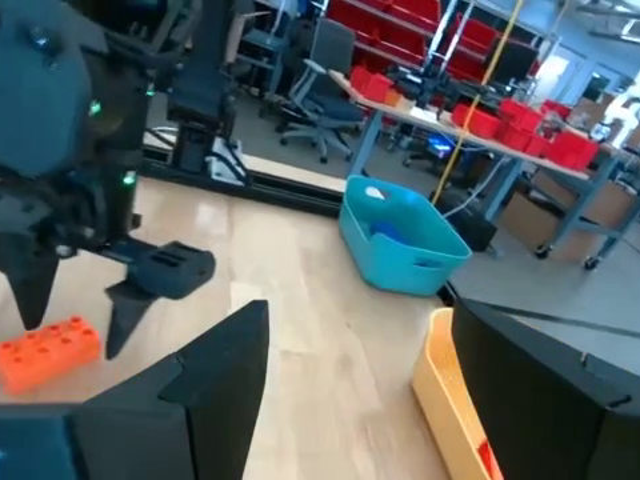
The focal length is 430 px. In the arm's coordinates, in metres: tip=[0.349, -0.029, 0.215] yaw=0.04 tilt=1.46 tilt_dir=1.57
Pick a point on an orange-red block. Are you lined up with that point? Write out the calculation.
Orange-red block: at (31, 359)
Spot straight below the gripper: below the picture
Offset right in the picture: about -0.152 m
Offset up in the picture: about 0.133 m
Picture right, in the arm's axes = (cos(yaw), sin(yaw)) = (cos(0.04), sin(0.04)) = (0.999, 0.040)
Picture up, in the arm's axes = (-sin(yaw), cos(yaw)) = (-0.040, 0.999)
Move = offset right * picture right + offset up * picture up = -0.152 * (0.999, 0.040) + 0.133 * (-0.040, 0.999) = (-0.157, 0.127) m
Goal = tip + move = (0.349, -0.029) + (-0.157, 0.127) = (0.192, 0.098) m
Length of the move = sqrt((-0.157)^2 + 0.127^2) = 0.202 m
Lined up (within 0.02 m)? 0.202 >= 0.02, so no
